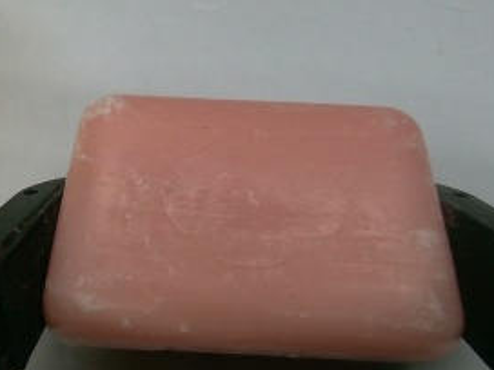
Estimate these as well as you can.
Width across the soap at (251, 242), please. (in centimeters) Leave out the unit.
4.8

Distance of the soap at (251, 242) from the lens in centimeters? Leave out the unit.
6.9

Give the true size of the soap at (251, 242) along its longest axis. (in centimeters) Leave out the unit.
7.0

